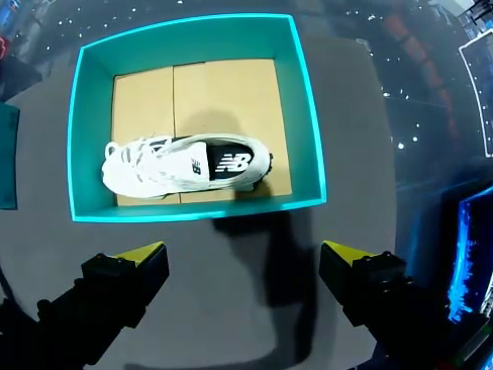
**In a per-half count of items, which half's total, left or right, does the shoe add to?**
Left

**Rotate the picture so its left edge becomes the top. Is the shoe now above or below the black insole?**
Above

